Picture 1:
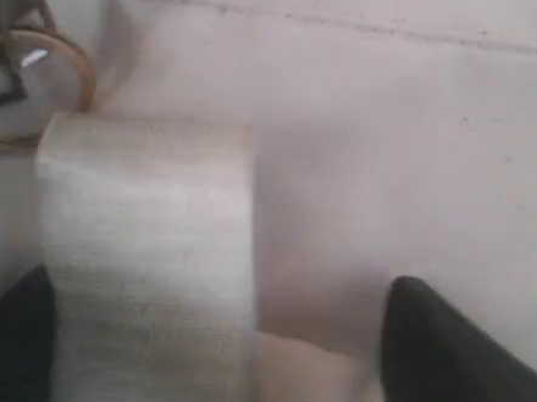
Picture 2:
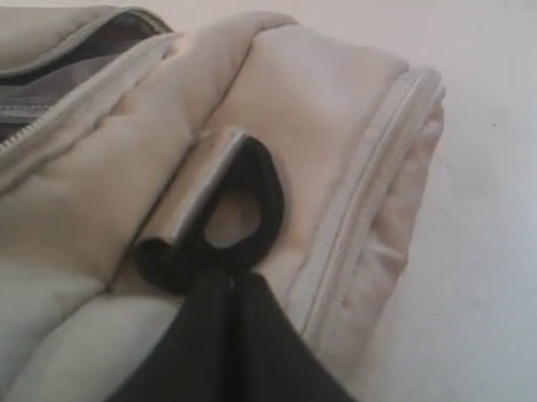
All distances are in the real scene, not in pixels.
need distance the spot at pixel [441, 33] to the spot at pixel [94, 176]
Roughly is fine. Looks like 433 millimetres.
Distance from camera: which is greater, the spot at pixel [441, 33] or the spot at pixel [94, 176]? The spot at pixel [441, 33] is the more distant one.
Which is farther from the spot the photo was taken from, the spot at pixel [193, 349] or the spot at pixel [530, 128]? The farther one is the spot at pixel [530, 128].
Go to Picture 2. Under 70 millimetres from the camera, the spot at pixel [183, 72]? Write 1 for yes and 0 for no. 0
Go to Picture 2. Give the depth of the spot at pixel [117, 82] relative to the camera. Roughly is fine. Maybe 159 millimetres.
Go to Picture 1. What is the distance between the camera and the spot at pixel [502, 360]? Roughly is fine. Roughly 93 millimetres from the viewpoint.
